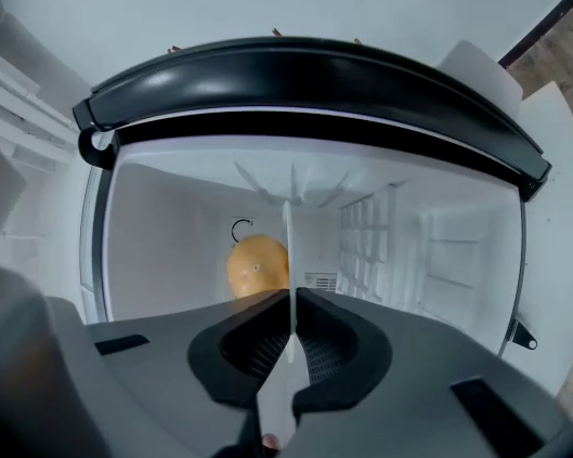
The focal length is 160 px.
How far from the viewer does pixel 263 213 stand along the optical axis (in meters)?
0.291

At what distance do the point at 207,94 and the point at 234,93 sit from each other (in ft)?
0.046

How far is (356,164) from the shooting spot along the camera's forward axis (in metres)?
0.095

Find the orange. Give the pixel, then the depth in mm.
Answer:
(256,266), 131 mm

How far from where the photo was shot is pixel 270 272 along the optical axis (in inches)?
5.15

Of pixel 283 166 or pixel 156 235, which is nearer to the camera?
pixel 283 166

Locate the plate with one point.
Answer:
(291, 302)

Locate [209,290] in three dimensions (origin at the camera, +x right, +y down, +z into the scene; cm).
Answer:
(-13.4, 11.0, 27.1)

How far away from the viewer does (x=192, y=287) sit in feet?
0.723

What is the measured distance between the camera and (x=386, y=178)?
0.110 meters

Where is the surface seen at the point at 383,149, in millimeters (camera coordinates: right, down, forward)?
(60, -48, 83)

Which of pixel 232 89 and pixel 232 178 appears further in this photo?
pixel 232 178

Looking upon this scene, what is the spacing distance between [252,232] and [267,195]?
0.365 feet

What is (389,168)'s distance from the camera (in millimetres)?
94

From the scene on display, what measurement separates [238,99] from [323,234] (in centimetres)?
25.3

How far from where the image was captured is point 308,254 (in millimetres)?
289

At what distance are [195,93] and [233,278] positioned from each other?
135 millimetres

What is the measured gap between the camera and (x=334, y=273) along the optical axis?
0.288m

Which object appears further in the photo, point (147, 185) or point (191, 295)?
point (191, 295)
